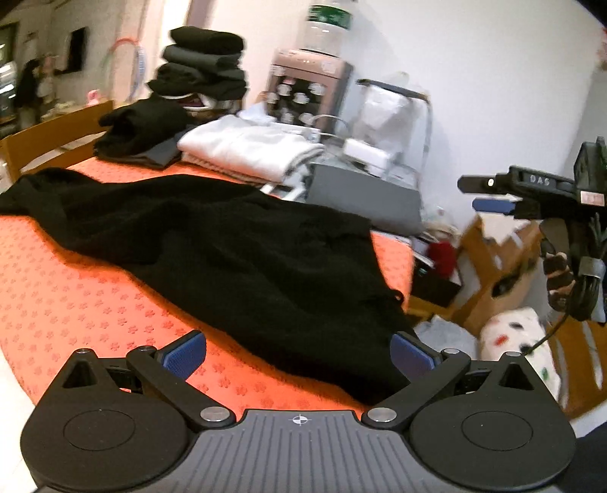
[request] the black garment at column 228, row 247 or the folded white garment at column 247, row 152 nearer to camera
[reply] The black garment.
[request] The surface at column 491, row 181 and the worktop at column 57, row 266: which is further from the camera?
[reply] The worktop at column 57, row 266.
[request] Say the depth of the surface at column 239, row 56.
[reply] 64.5 cm.
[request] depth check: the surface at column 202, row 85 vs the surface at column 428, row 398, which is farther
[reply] The surface at column 202, row 85.
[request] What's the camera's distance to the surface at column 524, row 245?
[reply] 72.7 cm.
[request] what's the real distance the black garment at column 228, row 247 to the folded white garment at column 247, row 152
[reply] 32.4 cm.
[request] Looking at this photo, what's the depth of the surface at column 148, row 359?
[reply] 8.3 cm.
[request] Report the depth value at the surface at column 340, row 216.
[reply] 48.0 cm.
